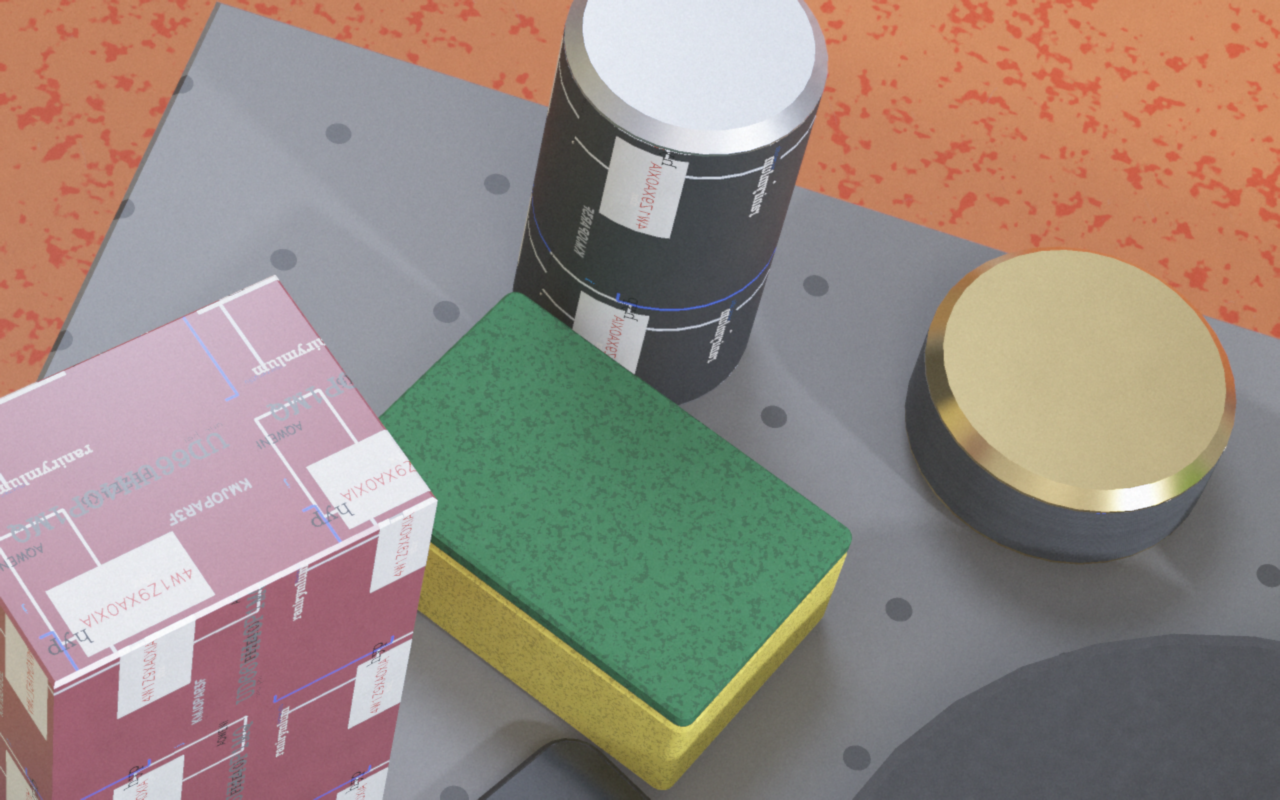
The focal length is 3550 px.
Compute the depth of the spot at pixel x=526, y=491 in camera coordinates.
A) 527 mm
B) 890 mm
B) 890 mm
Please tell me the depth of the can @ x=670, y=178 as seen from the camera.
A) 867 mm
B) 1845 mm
A) 867 mm
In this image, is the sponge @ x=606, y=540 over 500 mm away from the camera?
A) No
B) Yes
B) Yes
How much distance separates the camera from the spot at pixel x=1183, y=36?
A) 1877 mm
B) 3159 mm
A) 1877 mm
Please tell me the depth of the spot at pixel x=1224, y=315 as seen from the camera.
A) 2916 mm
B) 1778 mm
B) 1778 mm
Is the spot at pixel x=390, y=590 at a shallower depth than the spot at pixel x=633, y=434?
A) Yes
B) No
A) Yes
